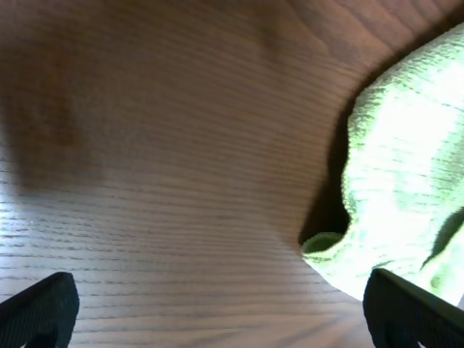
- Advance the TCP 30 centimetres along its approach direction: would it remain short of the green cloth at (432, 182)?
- no
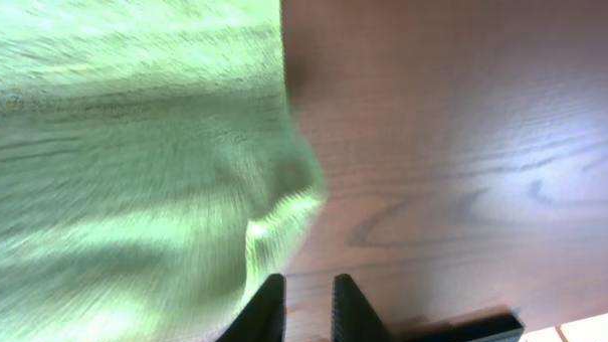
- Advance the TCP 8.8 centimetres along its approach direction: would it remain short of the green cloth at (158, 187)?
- yes
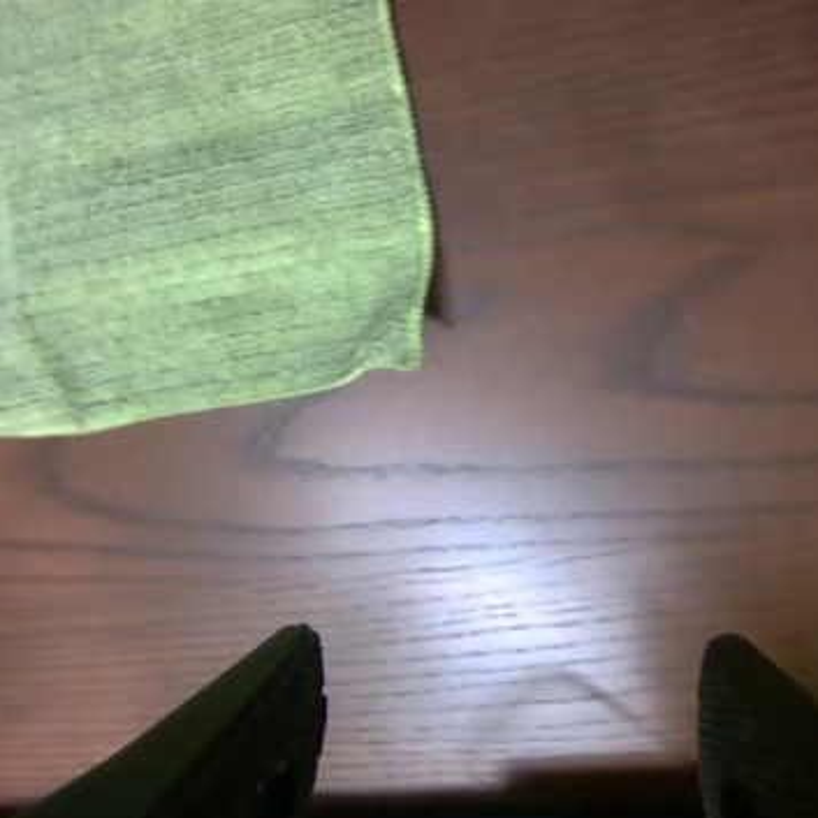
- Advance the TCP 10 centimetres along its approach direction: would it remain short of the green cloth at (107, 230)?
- yes
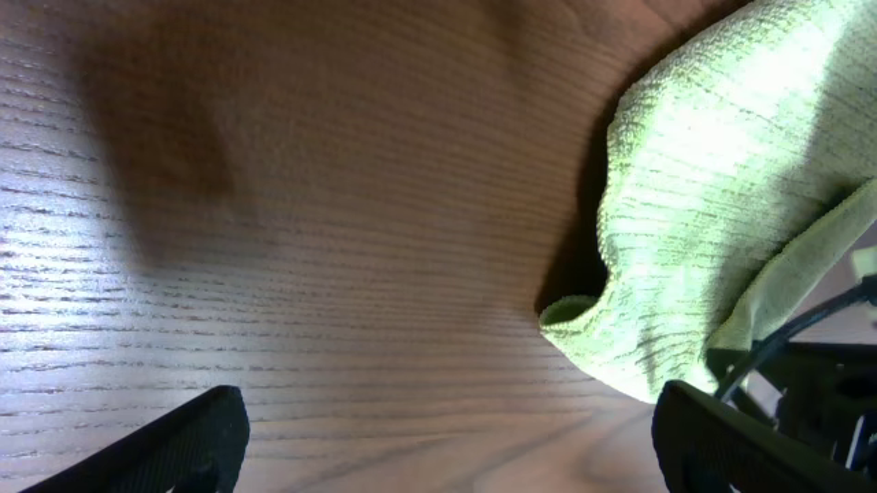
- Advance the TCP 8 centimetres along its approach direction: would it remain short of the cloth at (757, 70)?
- yes
